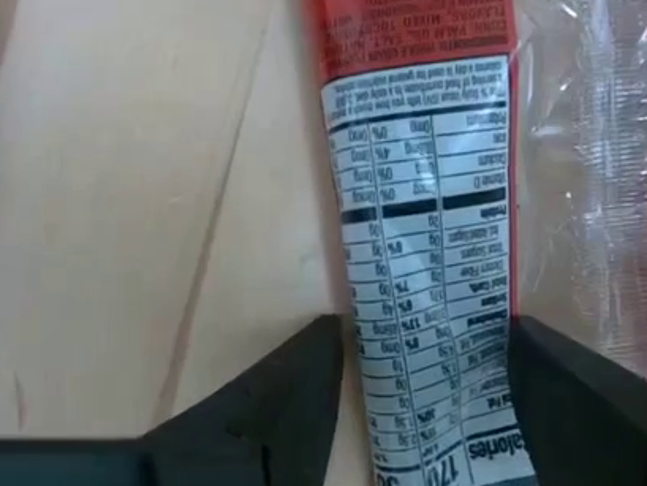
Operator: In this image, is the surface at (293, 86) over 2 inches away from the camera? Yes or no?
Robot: yes
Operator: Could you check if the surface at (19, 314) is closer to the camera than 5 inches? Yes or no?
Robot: yes
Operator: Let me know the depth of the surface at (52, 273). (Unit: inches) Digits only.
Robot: 3.7
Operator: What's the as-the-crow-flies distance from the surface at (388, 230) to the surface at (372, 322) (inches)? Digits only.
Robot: 0.7
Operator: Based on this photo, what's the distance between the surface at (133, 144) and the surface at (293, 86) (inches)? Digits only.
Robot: 1.2
